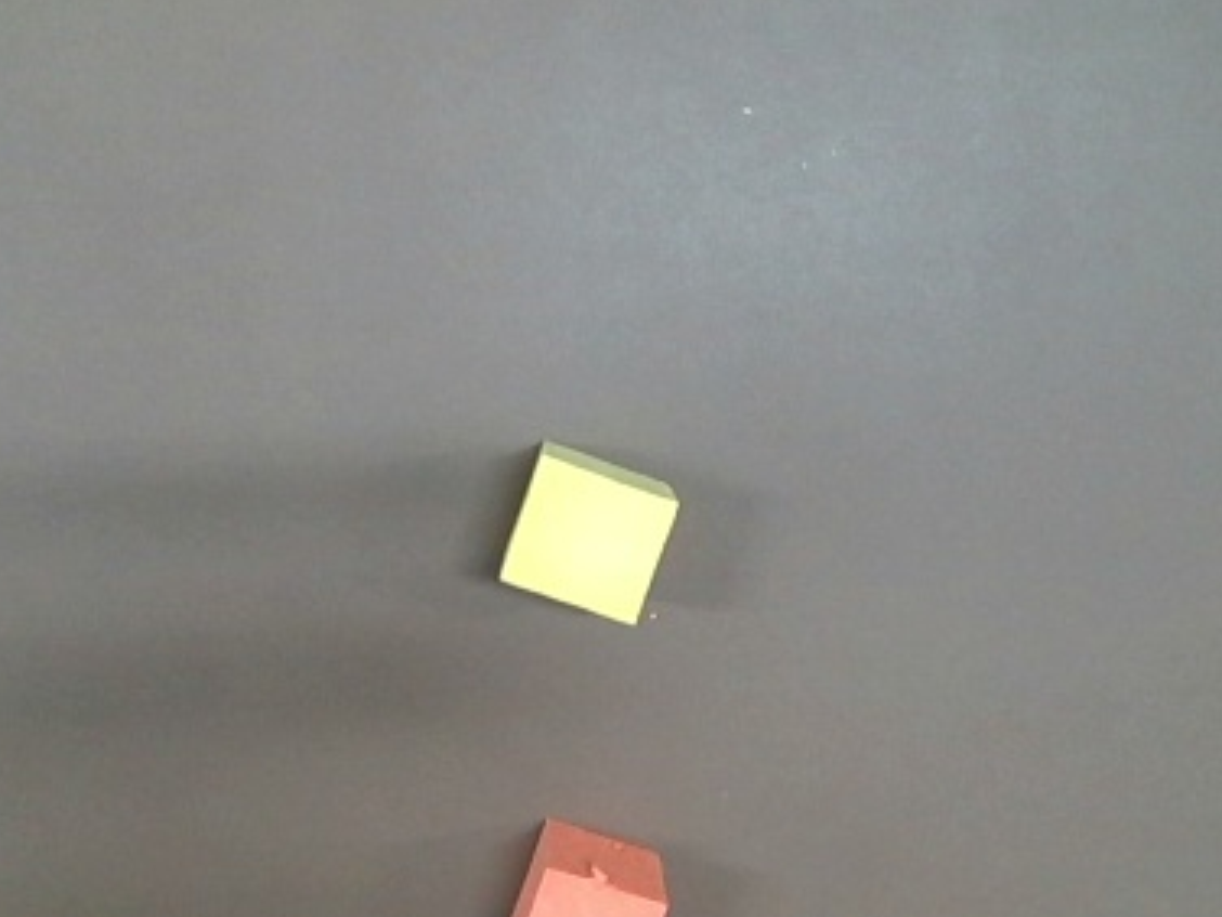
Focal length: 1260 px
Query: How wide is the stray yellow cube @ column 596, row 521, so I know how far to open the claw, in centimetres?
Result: Approximately 6.3 cm.
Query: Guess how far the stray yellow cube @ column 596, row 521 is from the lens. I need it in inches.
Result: Approximately 21.4 in.
